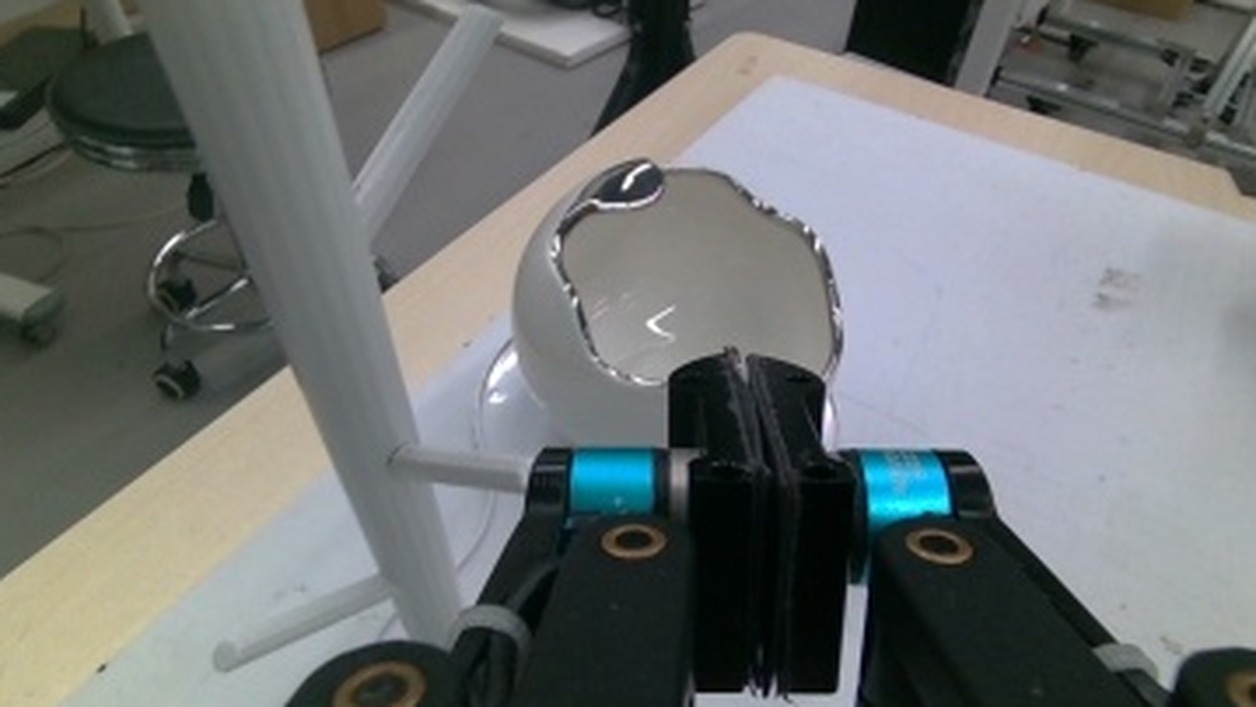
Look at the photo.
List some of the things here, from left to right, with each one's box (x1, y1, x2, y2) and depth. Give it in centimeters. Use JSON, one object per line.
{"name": "black round stool", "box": [45, 35, 269, 399], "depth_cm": 88.7}
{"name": "clear glass plate", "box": [472, 340, 840, 455], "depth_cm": 34.3}
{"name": "white broken-egg bowl", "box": [511, 161, 843, 444], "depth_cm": 33.7}

